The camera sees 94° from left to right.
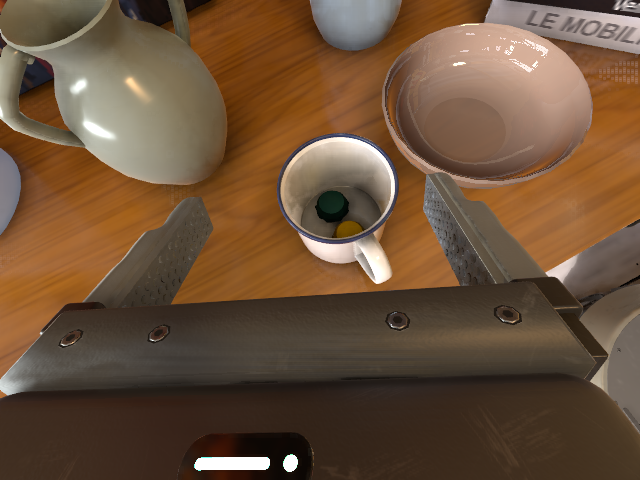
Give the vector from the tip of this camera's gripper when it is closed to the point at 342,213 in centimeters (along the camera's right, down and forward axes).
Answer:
(2.5, -0.6, 13.1)

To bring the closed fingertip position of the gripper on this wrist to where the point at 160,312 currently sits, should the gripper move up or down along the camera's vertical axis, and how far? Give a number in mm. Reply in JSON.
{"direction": "down", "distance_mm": 36}

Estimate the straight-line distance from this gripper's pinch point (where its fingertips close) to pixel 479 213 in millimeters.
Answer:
76

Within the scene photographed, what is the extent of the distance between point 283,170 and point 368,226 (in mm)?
103

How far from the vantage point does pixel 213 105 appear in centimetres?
25.7

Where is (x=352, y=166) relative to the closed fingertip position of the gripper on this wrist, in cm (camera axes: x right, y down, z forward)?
(3.2, -4.6, 11.1)

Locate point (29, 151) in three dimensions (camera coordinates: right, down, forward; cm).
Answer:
(-35.4, -10.8, 36.3)

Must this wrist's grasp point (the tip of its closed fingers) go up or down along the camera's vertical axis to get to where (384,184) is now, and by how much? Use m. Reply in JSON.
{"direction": "up", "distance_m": 0.026}

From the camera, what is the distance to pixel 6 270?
1.038 feet

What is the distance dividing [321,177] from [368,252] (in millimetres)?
103

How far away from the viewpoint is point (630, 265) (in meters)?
0.952

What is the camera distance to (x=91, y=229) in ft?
1.051

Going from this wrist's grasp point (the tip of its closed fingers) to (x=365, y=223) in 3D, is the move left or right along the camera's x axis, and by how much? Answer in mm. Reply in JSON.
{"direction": "right", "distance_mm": 47}

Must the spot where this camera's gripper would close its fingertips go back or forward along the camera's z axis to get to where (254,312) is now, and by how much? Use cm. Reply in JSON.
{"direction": "back", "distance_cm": 8.6}

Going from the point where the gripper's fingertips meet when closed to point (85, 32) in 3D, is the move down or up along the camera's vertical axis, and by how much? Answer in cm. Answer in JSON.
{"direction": "up", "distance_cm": 10.2}

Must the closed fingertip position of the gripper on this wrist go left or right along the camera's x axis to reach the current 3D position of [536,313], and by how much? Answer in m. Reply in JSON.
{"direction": "right", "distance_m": 0.045}

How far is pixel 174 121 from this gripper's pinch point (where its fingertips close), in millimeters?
151

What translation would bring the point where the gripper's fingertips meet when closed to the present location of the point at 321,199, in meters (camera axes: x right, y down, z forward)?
(0.005, -0.020, 0.132)

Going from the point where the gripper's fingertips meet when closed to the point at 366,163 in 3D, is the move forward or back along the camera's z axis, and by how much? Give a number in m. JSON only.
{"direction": "forward", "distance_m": 0.095}
